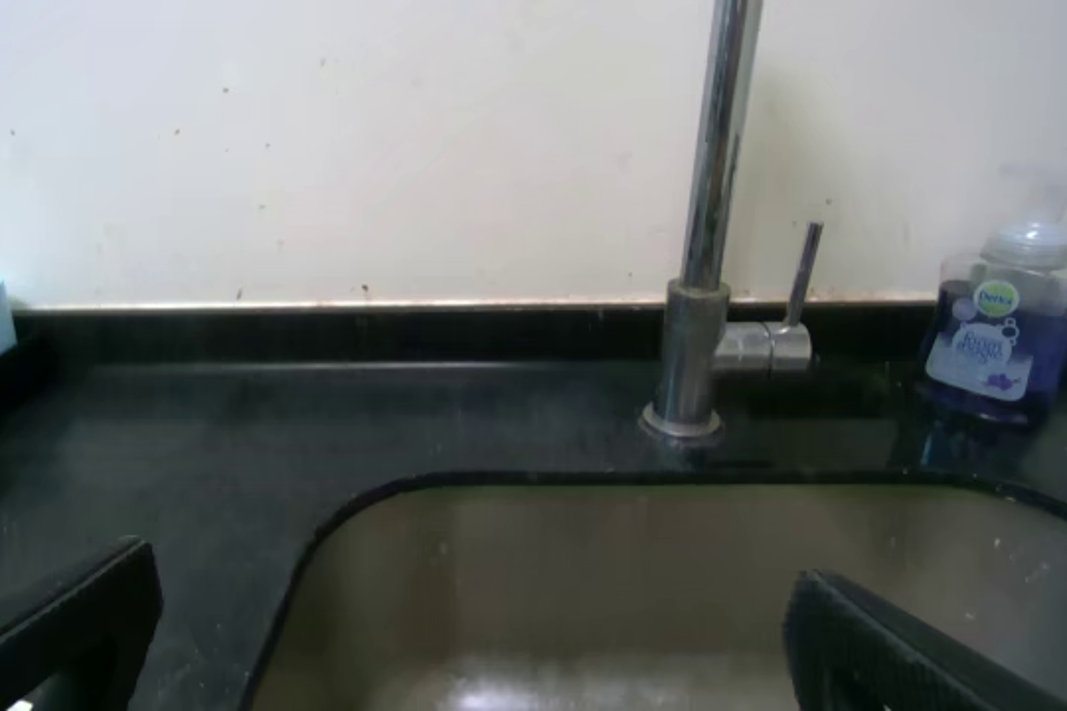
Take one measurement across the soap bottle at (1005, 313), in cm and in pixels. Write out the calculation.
Actual size ≈ 17.0 cm
Endpoints: (964, 412), (1065, 174)
Size in pixels = sqrt((1065 - 964)^2 + (412 - 174)^2) = 259 px
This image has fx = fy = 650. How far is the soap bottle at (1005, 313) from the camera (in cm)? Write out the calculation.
Depth = focal length * actual size / size in pixels = 650 * 17.0 / 259 = 42.7 cm
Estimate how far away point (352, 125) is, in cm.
48.9
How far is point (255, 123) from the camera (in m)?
0.491
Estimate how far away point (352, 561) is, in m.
0.361
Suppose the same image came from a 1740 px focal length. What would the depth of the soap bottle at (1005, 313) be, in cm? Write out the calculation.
Depth = focal length * actual size / size in pixels = 1740 * 17.0 / 259 = 114.2 cm
